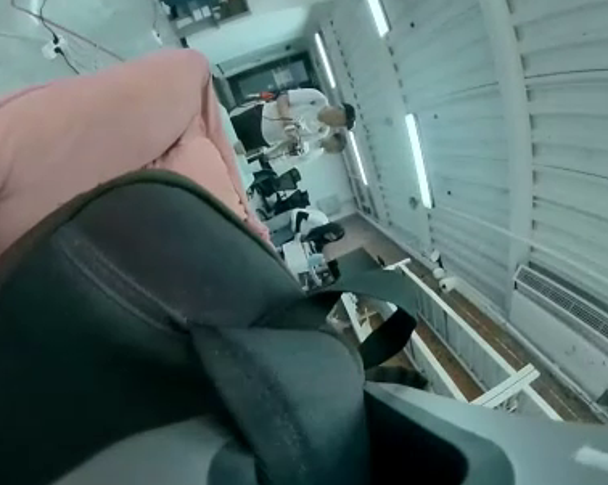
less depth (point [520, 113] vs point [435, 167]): Point [520, 113]
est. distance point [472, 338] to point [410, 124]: 2.51 m
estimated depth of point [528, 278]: 1.67 m
